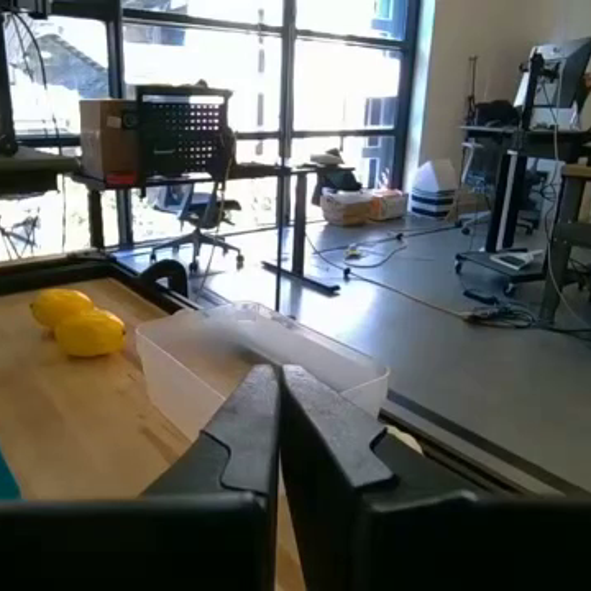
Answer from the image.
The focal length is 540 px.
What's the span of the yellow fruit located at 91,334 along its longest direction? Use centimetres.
approximately 6.8 cm
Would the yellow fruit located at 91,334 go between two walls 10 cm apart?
yes
